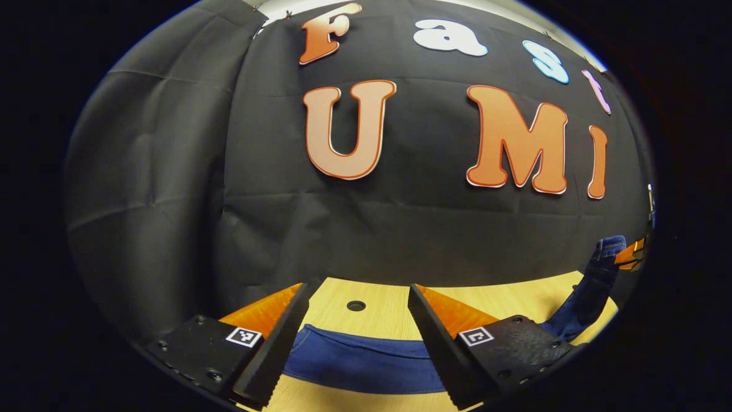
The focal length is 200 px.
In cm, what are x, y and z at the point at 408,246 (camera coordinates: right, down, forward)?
(12.7, 13.4, 56.5)

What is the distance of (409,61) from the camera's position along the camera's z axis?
0.394 meters

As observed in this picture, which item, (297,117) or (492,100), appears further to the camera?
(297,117)

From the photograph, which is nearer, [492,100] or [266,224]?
[492,100]

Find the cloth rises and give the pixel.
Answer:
(588, 291)

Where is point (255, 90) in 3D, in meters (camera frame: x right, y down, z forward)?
(-0.343, -0.415, 0.457)

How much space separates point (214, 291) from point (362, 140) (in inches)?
29.14

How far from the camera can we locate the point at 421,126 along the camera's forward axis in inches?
17.69

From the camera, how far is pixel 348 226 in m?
0.585

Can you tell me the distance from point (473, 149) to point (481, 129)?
0.064 meters

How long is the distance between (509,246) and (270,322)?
2.245 feet

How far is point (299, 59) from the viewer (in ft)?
1.544

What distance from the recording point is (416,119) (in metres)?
0.446

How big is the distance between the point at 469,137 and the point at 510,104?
0.603 feet

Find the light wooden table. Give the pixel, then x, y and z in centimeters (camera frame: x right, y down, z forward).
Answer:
(389, 313), at (6.9, 35.1, 49.2)

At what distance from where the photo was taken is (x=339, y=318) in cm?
45.8

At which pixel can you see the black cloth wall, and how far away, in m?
[395, 223], 0.546 m

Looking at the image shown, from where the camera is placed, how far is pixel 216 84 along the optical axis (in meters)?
0.370

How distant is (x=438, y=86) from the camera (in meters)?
0.406
